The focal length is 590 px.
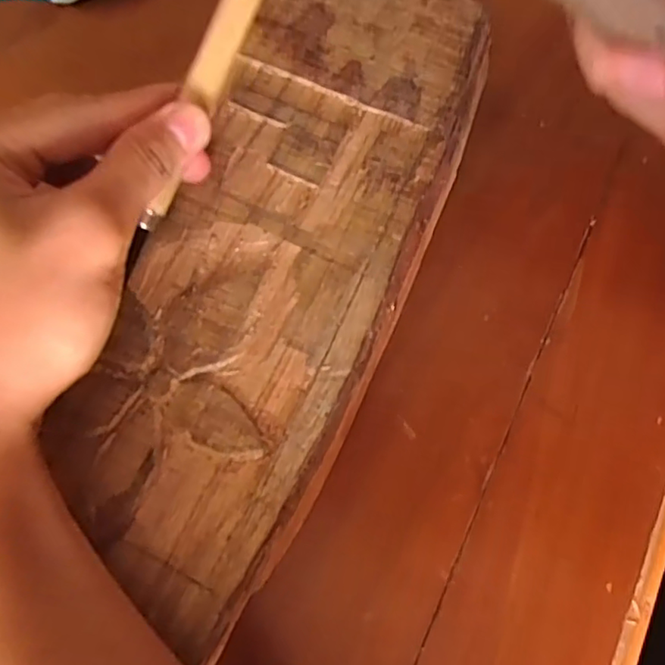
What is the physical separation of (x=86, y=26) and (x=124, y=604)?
0.270 metres

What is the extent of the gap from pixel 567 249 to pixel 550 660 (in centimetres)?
16.6

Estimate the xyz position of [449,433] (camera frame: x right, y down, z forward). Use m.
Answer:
(0.048, 0.041, 0.239)

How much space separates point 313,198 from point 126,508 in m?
0.127

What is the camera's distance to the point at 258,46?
0.240 m

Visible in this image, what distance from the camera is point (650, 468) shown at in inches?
9.29

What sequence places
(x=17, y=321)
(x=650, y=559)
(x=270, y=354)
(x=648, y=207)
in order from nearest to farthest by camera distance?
(x=17, y=321), (x=270, y=354), (x=650, y=559), (x=648, y=207)

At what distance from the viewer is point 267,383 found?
0.206 meters

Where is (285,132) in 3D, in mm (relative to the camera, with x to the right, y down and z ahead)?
(-19, -79, 230)

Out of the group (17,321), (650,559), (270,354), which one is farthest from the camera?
(650,559)

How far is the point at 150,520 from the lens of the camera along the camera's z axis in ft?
0.635

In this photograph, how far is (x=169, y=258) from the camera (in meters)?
0.216

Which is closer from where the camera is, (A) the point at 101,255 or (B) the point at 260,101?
(A) the point at 101,255

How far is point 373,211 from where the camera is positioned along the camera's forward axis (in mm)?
221

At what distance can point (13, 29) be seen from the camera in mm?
289

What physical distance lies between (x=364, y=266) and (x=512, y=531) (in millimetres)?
118

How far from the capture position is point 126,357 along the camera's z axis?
20.6cm

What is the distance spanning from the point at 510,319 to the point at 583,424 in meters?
0.052

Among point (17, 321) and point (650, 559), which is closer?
point (17, 321)

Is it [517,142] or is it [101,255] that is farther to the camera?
[517,142]

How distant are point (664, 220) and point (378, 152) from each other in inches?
5.61

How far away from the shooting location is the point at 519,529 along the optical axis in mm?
229

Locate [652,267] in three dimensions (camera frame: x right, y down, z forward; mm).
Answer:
(145, -29, 259)
